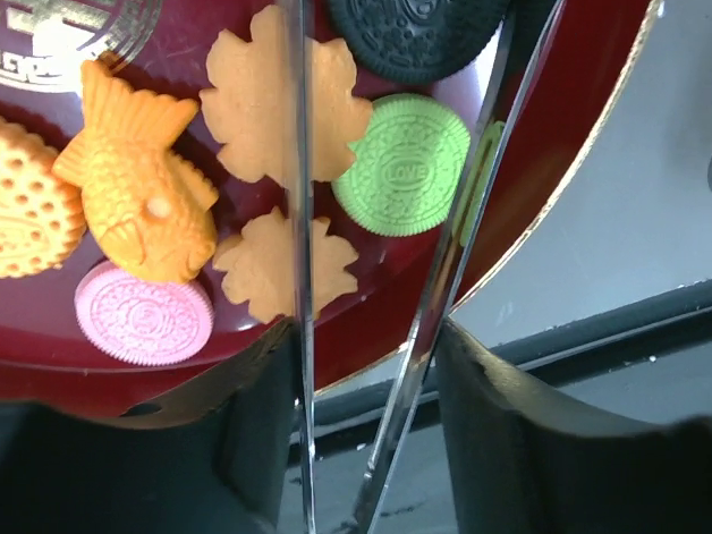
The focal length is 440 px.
I'd like the distance from the camera to the spot at (401, 47). [cm] Format: JSON
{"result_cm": 10.6}
Do you think the spot at (349, 297) or the spot at (500, 120) is closer to the camera? Format: JSON
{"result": "spot at (500, 120)"}
Quick one: depth of the spot at (406, 260) (cm)? Format: JSON
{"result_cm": 15.9}
Checking: how far is the spot at (500, 120) from the spot at (349, 297) (cm)? Format: JSON
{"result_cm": 8.3}
Pick the nearer of the spot at (384, 82) and the spot at (364, 22). Format: JSON
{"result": "spot at (364, 22)"}
